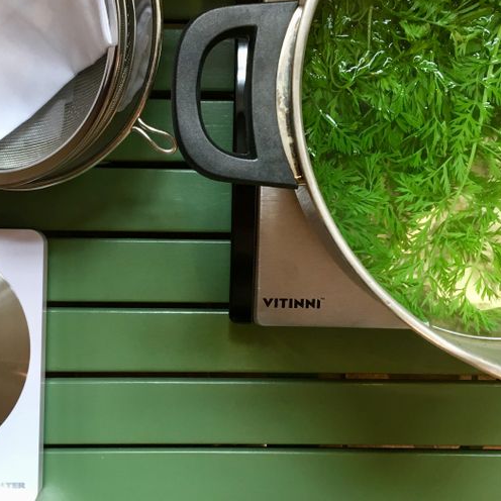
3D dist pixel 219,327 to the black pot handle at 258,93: 9.0 inches
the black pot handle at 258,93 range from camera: 22.6 inches
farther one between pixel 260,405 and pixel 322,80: pixel 260,405
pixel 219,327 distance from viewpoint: 29.4 inches
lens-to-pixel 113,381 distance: 29.6 inches
